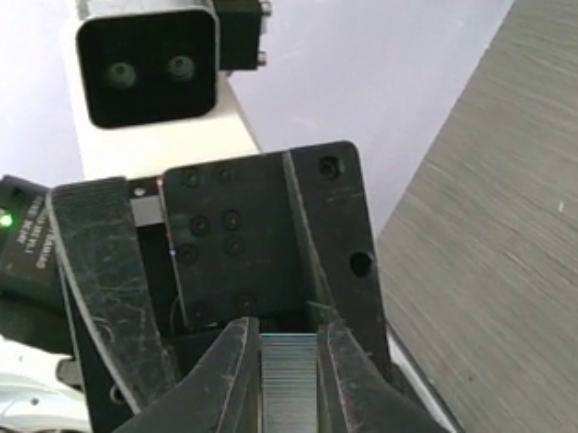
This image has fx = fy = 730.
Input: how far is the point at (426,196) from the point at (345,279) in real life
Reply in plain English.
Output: Somewhere around 19.8 inches.
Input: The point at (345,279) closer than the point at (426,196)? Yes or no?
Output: Yes.
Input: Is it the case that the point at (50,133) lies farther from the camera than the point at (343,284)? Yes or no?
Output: Yes.
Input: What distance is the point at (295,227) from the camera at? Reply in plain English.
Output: The depth is 8.3 inches.
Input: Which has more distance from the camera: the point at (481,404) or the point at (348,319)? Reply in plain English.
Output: The point at (481,404) lies farther out.
